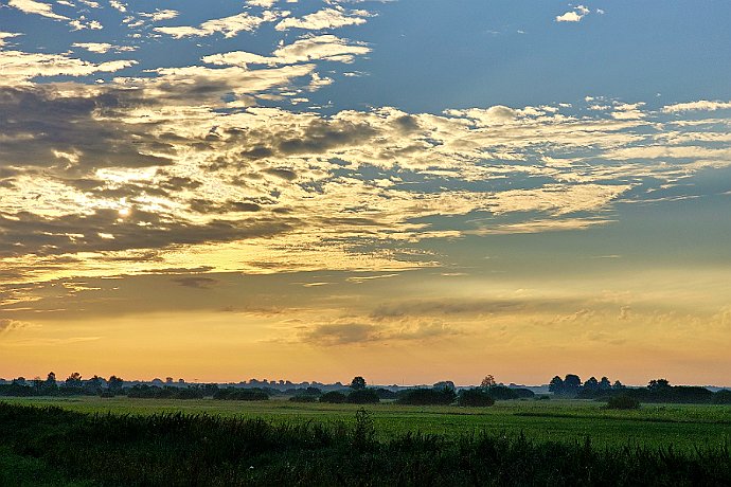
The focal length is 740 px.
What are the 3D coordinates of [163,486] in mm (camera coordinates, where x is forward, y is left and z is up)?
(18812, 5124, -6173)

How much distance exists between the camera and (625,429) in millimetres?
52469

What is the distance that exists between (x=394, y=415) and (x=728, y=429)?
3145 cm

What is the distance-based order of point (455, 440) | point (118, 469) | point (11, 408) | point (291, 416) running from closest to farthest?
point (118, 469) < point (455, 440) < point (11, 408) < point (291, 416)

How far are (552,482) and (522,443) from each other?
157 inches

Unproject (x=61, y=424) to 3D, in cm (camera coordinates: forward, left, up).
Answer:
(4275, 1751, -1042)

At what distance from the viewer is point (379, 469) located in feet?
74.6

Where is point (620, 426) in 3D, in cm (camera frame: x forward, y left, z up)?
(5691, -1957, -1403)

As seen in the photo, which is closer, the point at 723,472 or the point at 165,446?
the point at 723,472

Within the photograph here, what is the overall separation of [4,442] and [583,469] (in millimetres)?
29759

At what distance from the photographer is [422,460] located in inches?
912

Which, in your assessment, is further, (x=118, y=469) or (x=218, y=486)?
(x=118, y=469)

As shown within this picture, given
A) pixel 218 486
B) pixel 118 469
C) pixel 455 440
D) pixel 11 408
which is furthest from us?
pixel 11 408

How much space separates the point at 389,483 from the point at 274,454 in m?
9.07

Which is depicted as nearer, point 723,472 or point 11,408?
point 723,472

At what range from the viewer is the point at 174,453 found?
27594 millimetres

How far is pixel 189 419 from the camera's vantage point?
34.3m

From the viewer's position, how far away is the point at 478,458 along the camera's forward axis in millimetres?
23531

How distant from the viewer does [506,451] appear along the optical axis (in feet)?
78.0

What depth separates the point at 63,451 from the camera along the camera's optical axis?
28391 millimetres

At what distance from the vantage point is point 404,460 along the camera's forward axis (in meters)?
23.4

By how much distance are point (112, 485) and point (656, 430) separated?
140ft

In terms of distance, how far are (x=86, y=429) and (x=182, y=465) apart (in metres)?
14.9
